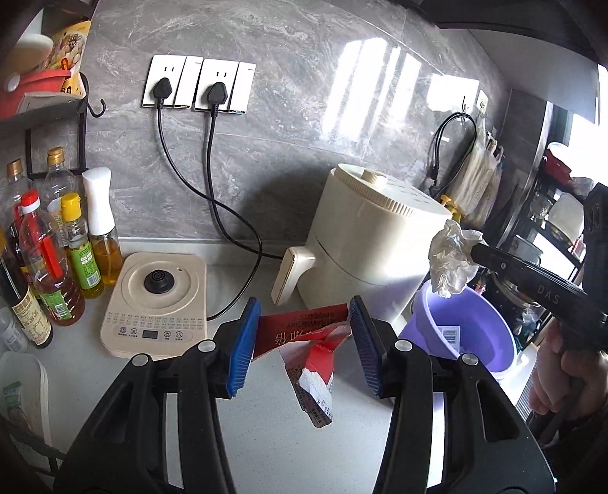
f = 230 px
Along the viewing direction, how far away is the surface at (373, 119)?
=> Approx. 0.419 meters
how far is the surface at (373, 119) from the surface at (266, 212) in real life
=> Approx. 0.295 meters
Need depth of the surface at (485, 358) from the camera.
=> Approx. 0.261 meters
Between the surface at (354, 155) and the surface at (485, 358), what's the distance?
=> Approx. 0.460 meters
